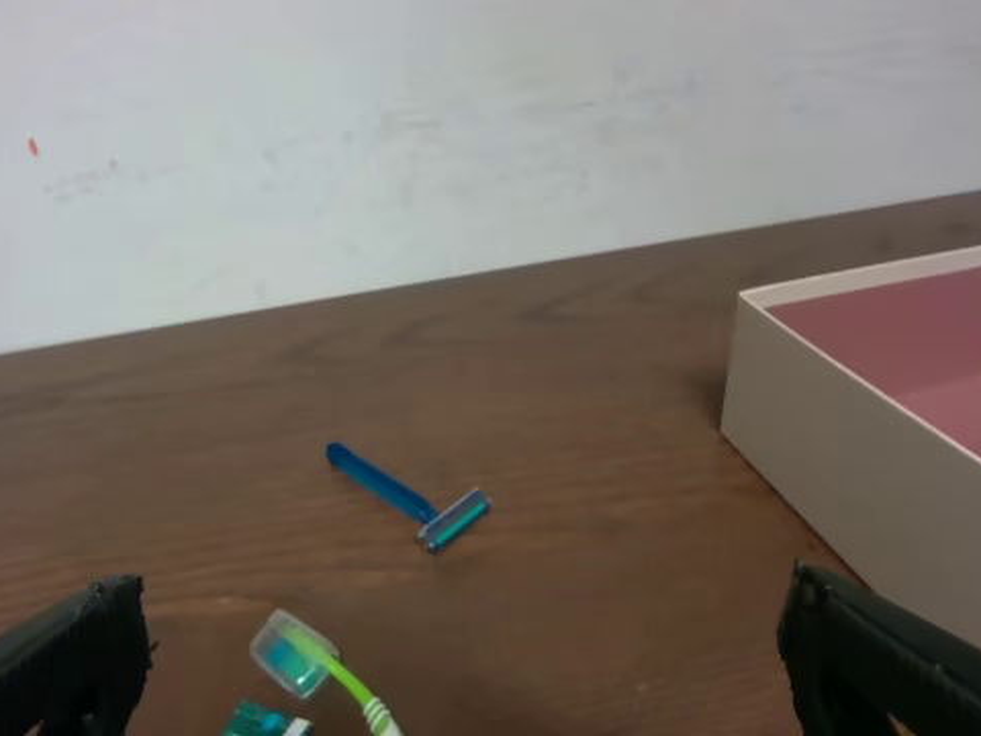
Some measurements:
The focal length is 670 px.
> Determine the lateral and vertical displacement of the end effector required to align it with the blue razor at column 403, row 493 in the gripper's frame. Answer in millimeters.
left: 25 mm; down: 147 mm
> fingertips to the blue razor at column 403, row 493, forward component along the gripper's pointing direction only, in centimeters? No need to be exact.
22 cm
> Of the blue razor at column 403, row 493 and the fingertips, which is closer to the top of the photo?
the blue razor at column 403, row 493
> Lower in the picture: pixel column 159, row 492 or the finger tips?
the finger tips
